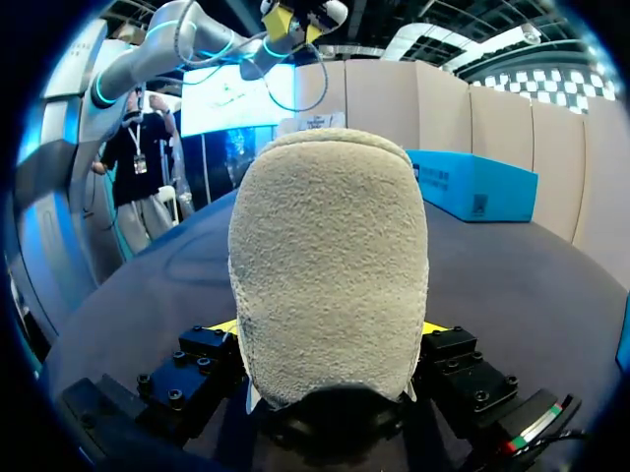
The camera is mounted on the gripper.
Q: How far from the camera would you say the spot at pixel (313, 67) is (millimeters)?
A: Looks like 1479 mm.
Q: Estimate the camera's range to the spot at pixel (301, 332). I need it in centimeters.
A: Looks like 5.8 cm.
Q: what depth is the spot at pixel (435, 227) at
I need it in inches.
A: I'd estimate 13.3 in.
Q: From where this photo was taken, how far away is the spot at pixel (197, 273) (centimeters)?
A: Looks like 21.3 cm.
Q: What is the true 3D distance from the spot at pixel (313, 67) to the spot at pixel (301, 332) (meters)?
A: Just about 2.242 m.
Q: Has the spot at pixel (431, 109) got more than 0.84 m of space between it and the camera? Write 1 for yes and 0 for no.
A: 1
